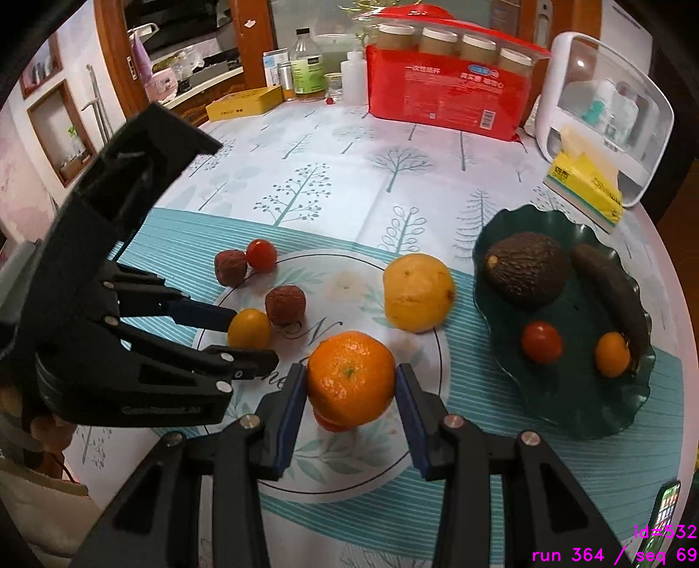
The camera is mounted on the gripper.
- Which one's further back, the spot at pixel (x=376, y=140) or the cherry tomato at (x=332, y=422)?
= spot at pixel (x=376, y=140)
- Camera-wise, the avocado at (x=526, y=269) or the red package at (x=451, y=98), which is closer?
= avocado
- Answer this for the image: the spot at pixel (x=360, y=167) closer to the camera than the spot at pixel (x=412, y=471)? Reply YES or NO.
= NO
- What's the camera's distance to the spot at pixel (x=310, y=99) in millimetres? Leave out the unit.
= 486
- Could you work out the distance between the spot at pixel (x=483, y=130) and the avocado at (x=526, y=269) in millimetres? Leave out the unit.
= 369
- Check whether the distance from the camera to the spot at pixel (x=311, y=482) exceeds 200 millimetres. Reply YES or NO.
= NO
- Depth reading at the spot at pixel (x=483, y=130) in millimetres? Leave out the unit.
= 363
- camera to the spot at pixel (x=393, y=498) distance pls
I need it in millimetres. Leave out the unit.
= 133
